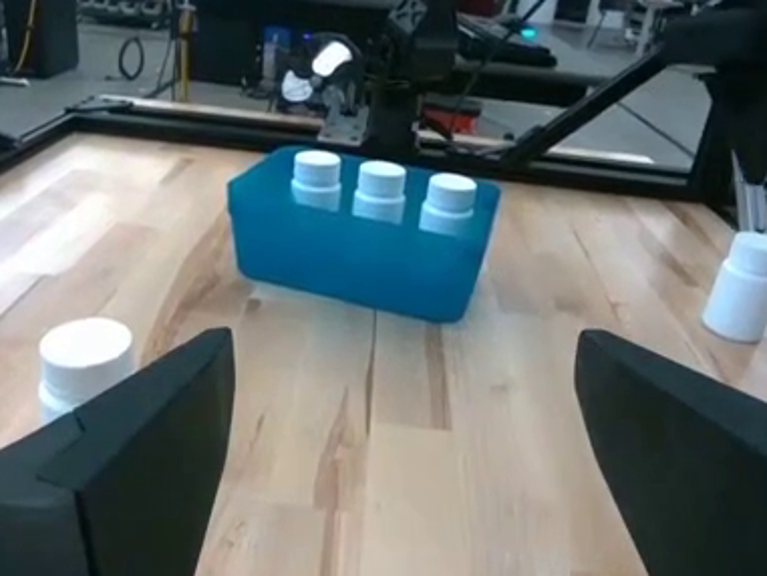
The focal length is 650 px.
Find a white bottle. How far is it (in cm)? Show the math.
Pixel: (743, 291)
Endpoints: (728, 337), (766, 235)
Span in pixels = sqrt((766 - 728)^2 + (337 - 235)^2) = 109 px
Physical span: about 8.1 cm
Distance = focal length * physical span / span in pixels = 650 * 8.1 / 109 = 48.3 cm
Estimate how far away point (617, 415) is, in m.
0.093
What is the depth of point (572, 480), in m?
0.347
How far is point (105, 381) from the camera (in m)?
0.284
